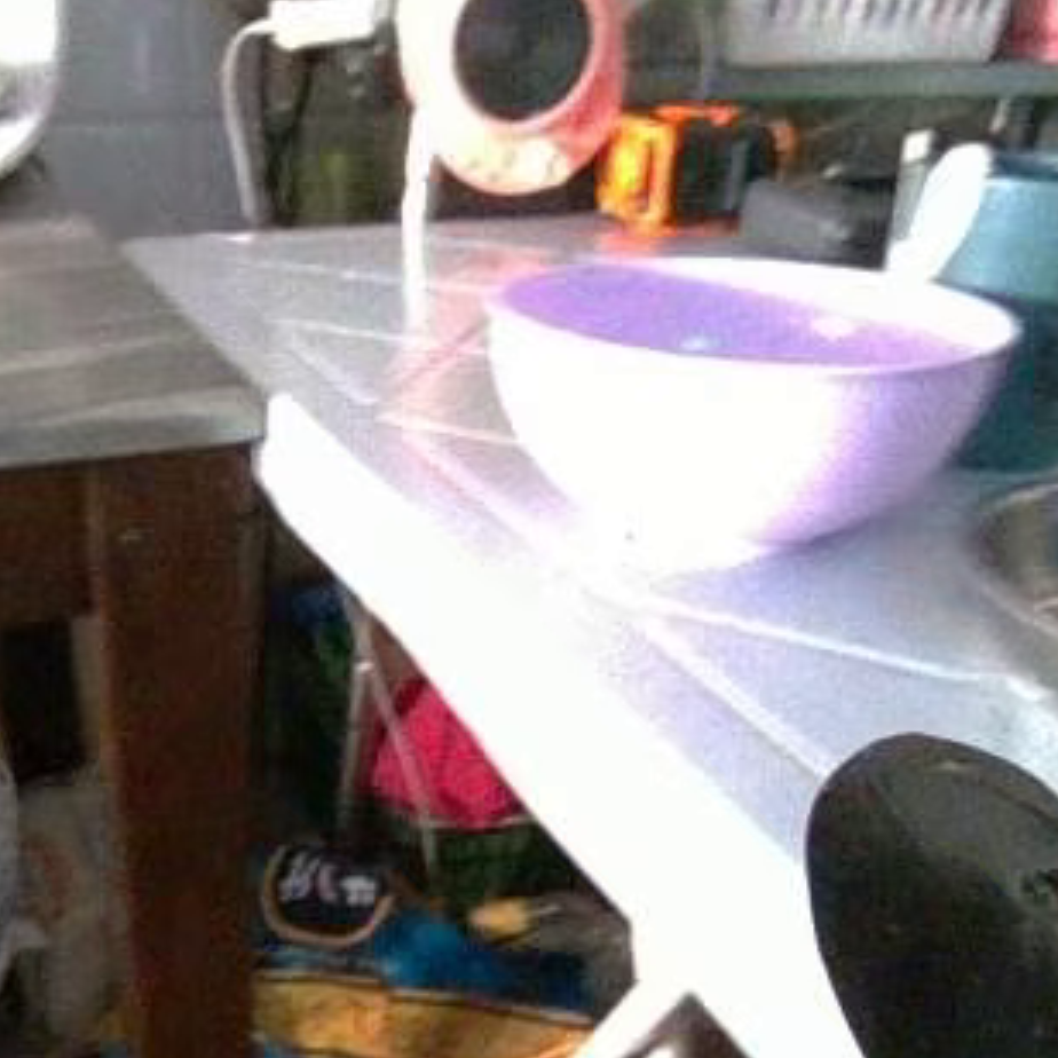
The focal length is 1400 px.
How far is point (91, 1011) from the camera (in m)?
1.028
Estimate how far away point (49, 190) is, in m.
0.874
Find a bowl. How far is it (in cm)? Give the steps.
Position in the image: (726, 407)
Endpoints: (506, 412), (980, 412)
Apparent size = 980 − 506 = 474 px
True size ≈ 12.0 cm
Distance = focal length × true size / apparent size = 1400 × 12.0 / 474 = 35.4 cm
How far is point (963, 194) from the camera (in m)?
0.416
